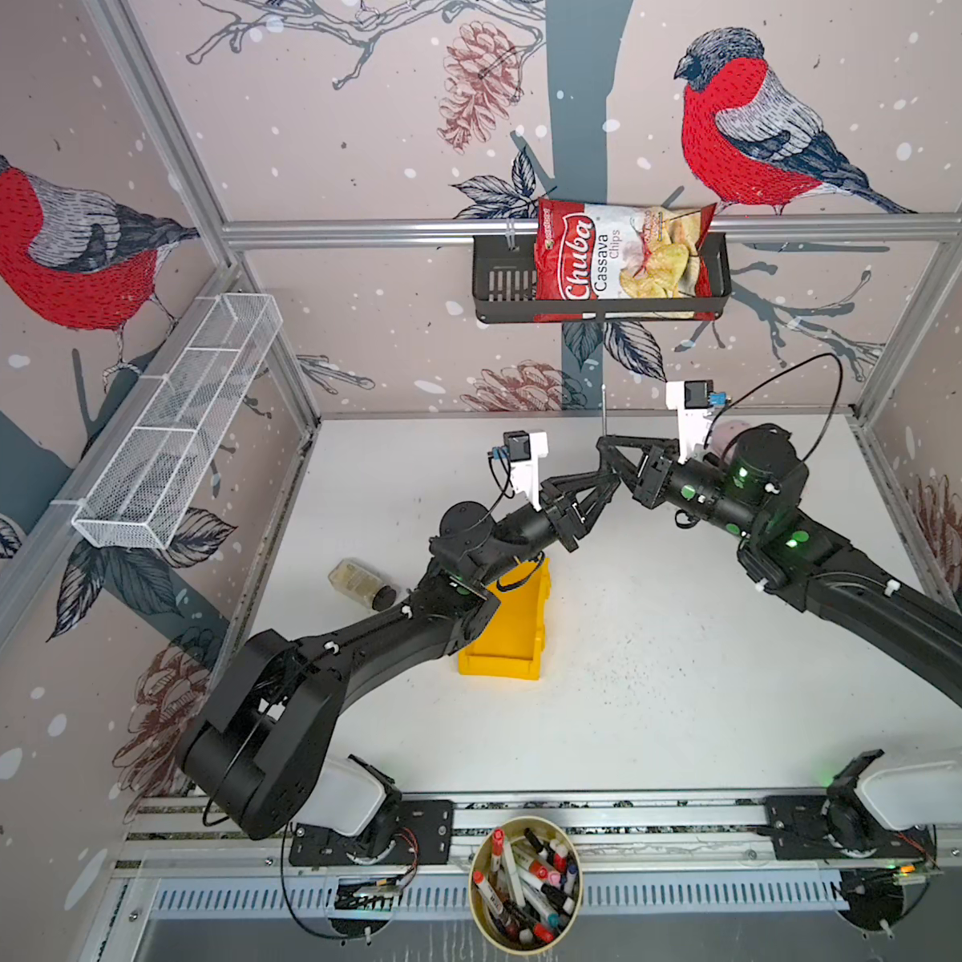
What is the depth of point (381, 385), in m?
1.225
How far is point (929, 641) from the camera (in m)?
0.478
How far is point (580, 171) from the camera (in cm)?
91.0
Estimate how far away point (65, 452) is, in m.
0.680
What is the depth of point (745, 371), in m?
1.211
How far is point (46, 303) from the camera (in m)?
0.653
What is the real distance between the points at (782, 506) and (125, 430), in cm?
76.9
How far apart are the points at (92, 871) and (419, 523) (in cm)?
61.2
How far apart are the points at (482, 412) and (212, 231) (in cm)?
58.2
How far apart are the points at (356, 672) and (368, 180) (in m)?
0.759
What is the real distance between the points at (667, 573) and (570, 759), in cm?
33.0
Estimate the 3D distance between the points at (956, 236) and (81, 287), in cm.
125.7
